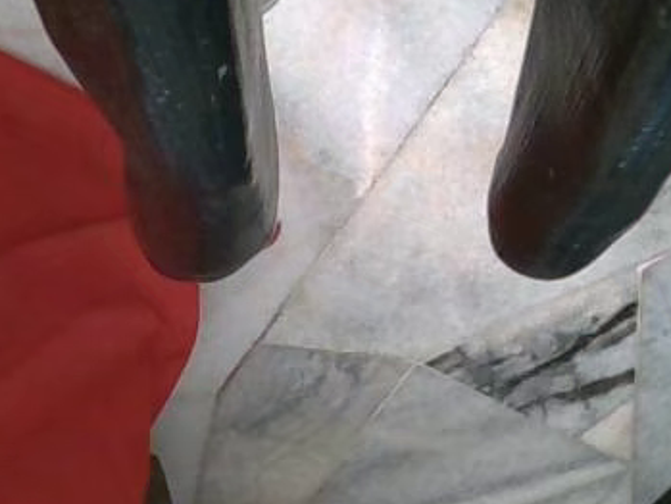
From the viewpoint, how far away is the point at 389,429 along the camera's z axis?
2.501 feet

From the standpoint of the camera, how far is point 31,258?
0.433 metres

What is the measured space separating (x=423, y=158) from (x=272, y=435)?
0.318m

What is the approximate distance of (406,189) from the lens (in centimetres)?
64.3

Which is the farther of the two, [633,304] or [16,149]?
[633,304]

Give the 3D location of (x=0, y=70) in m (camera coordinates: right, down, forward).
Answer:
(-0.241, -0.131, 0.540)

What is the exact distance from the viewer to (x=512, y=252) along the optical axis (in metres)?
0.099

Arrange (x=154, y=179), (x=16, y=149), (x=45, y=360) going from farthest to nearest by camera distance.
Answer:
(x=16, y=149) > (x=45, y=360) > (x=154, y=179)

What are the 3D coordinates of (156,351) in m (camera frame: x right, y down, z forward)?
(-0.116, 0.064, 0.489)

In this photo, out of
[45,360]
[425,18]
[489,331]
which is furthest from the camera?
[489,331]

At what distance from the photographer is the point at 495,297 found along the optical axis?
2.299 ft

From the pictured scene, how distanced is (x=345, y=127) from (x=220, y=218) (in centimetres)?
54.2

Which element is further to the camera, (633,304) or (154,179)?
(633,304)

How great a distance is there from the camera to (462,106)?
0.615 m

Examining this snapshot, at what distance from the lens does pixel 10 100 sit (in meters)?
0.533

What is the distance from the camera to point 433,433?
2.525 feet

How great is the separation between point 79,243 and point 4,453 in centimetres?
16.1

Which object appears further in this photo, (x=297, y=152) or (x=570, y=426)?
(x=570, y=426)

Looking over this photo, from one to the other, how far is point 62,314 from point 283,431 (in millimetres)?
380

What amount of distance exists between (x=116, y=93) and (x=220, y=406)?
69.6cm

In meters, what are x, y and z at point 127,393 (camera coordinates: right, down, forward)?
(-0.121, 0.082, 0.440)

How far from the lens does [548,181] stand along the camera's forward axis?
8.3 cm

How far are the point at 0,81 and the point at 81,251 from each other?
166 mm
